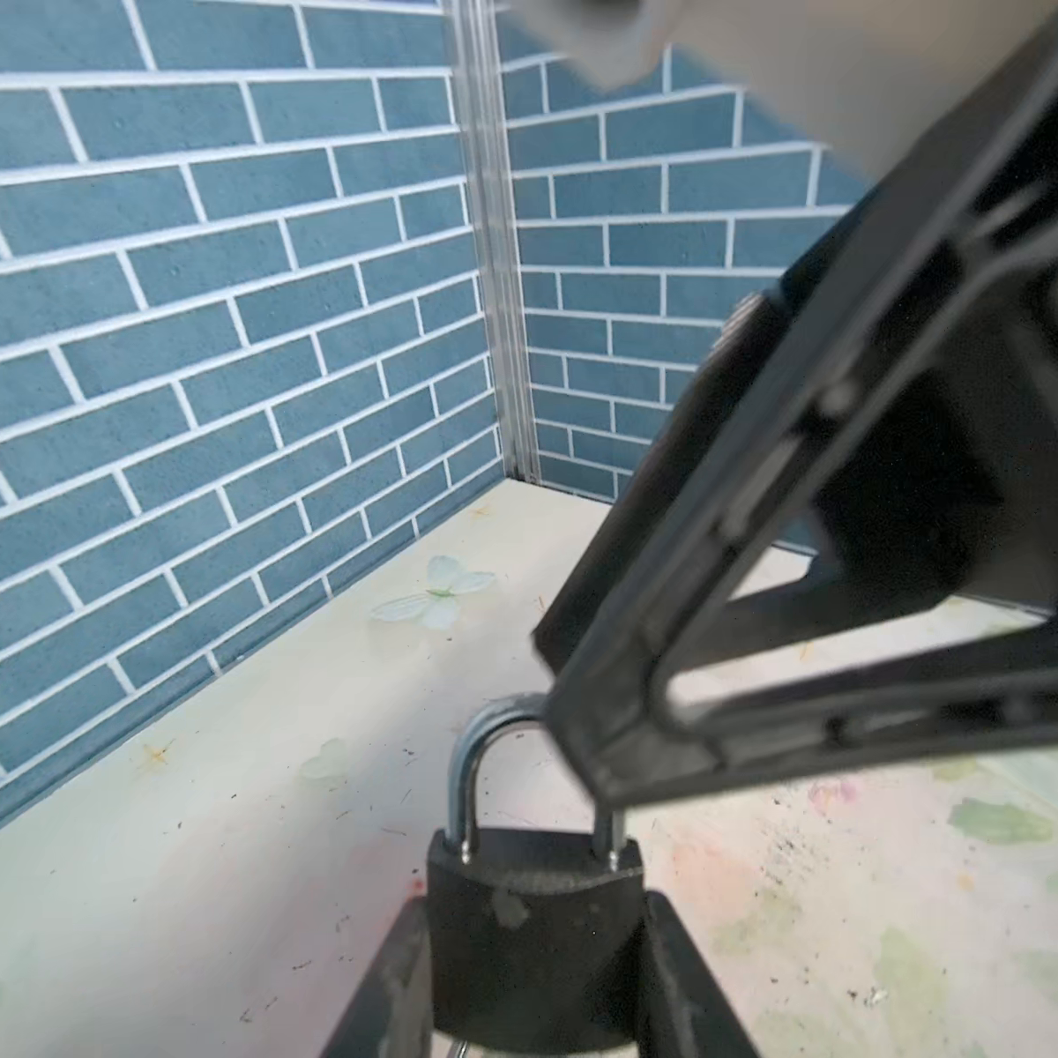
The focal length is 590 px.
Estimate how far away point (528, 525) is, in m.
0.639
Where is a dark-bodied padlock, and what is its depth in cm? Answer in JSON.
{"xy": [538, 897], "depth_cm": 8.3}
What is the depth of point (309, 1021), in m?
0.291
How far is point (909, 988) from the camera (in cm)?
27.4
